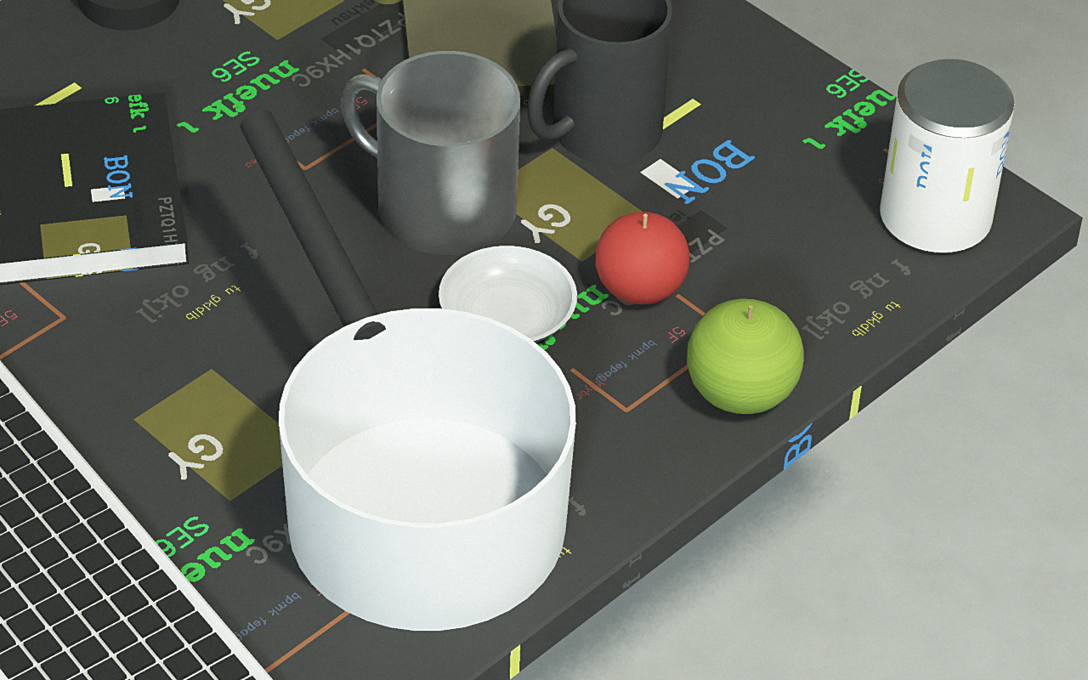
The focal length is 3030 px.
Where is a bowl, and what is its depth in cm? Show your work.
Pixel: (512, 289)
Endpoints: (452, 266), (573, 310)
Size in the image = sqrt((573 - 452)^2 + (310 - 266)^2) = 129 px
Real size: about 8.4 cm
Distance = focal length * real size / size in the image = 3030 * 8.4 / 129 = 197.3 cm
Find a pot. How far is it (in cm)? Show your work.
Pixel: (416, 444)
Endpoints: (289, 377), (540, 347)
Size in the image = sqrt((540 - 289)^2 + (377 - 347)^2) = 253 px
Real size: about 14.8 cm
Distance = focal length * real size / size in the image = 3030 * 14.8 / 253 = 177.2 cm
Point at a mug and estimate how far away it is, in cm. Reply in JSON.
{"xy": [606, 79], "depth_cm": 197.3}
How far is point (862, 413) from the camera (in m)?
2.725
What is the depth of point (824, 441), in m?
2.700
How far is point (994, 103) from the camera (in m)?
1.914
